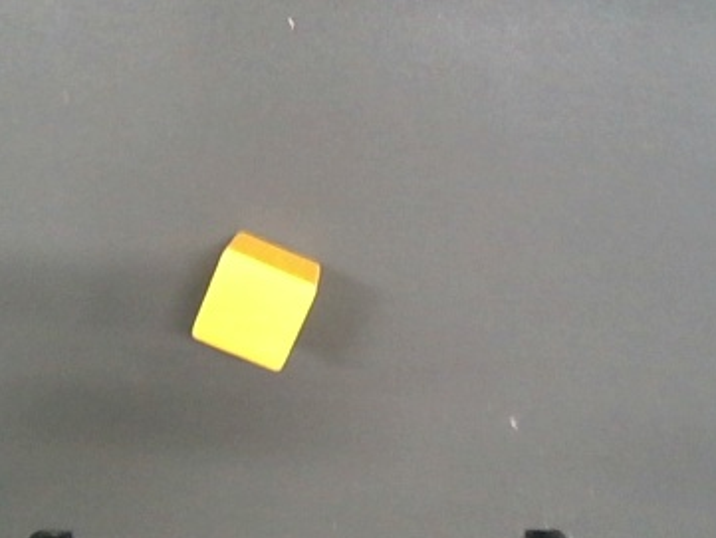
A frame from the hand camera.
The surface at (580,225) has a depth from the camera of 16.9 inches.
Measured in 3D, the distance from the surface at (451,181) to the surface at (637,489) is 8.6 inches.
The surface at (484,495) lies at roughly 18.2 inches from the camera.
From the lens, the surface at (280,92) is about 16.2 inches away.
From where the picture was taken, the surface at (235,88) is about 16.1 inches away.
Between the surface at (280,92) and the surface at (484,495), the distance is 10.4 inches.
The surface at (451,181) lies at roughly 16.6 inches from the camera.
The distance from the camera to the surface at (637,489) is 18.2 inches.
